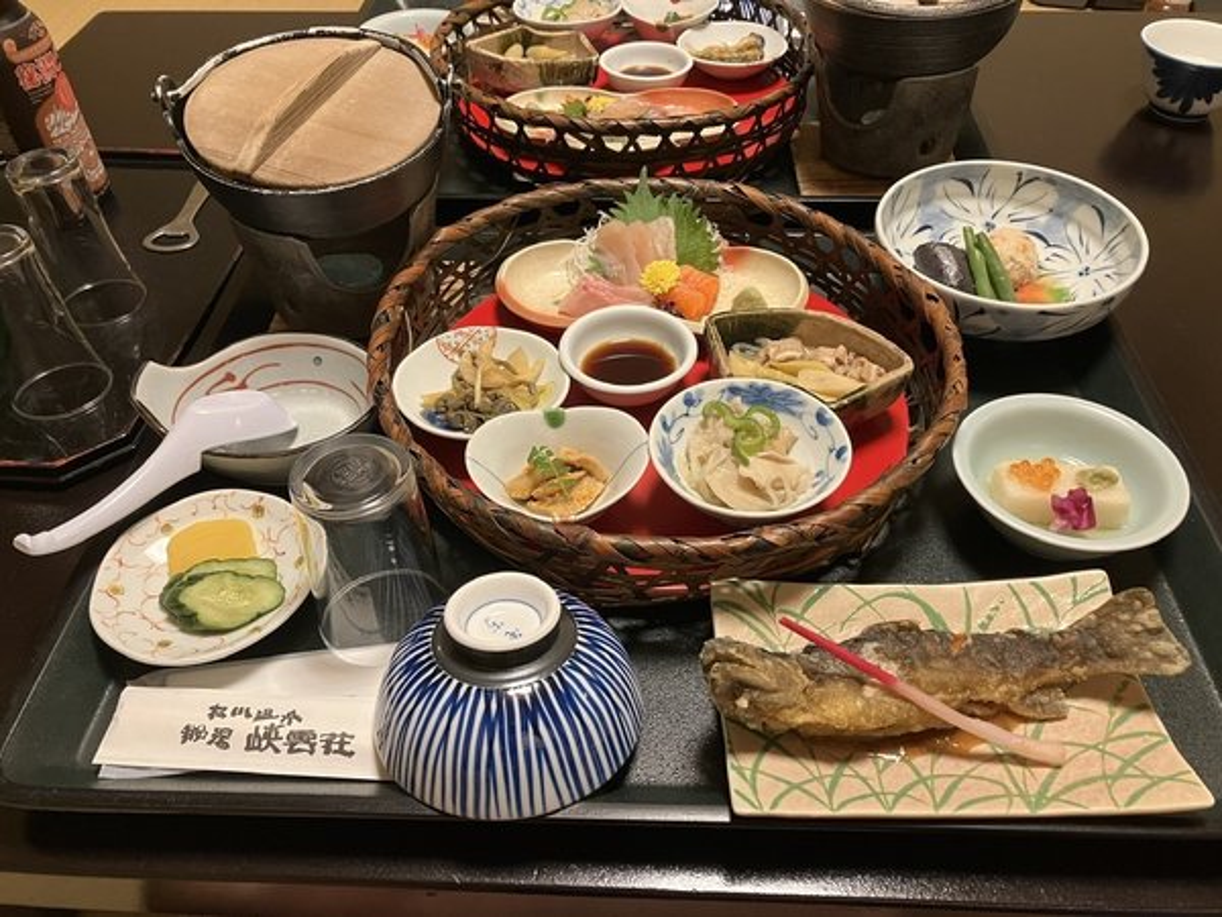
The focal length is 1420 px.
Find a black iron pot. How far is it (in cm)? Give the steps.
Location: (316, 200)
Opposite edges: (176, 141), (438, 172)
Size in the image = √((438 − 176)² + (172 − 141)²) = 264 px
Physical size ≈ 15.1 cm
Distance = focal length × physical size ÷ size in the image = 1420 × 15.1 ÷ 264 = 81.2 cm
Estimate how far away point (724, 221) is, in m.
0.92
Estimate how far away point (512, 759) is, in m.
0.62
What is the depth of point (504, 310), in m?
0.90
